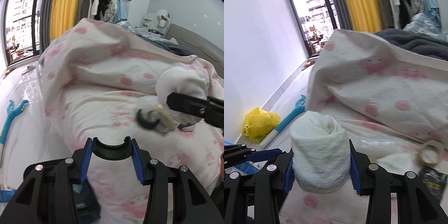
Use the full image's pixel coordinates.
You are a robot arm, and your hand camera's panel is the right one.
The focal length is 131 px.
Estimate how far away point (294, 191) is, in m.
0.187
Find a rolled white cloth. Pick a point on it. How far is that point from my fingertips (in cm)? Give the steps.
Where the fingertips would meet: pixel (323, 144), depth ≈ 12.9 cm
Rolled white cloth: pixel (320, 152), depth ≈ 7.8 cm
Ahead = object depth - fingertip depth = 7.8 - 12.9 = -5.1 cm
Right of the fingertips ≈ -0.2 cm
Down from the fingertips ≈ -0.9 cm
Distance = √(ahead² + right² + down²) = √((-5.1)² + (-0.2)² + (-0.9)²) = 5.2 cm
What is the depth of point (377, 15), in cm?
130.7
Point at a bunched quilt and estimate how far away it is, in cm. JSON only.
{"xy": [397, 85], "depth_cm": 21.2}
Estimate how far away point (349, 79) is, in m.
0.289
